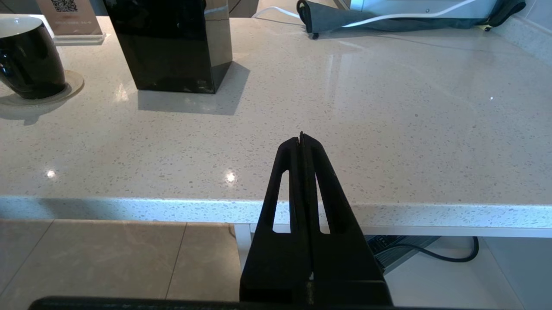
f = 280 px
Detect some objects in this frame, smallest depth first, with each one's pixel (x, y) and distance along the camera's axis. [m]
1. black mug: [31, 66], 0.387 m
2. black glossy box: [174, 45], 0.398 m
3. round coaster: [74, 82], 0.464 m
4. dark grey fabric: [317, 17], 0.618 m

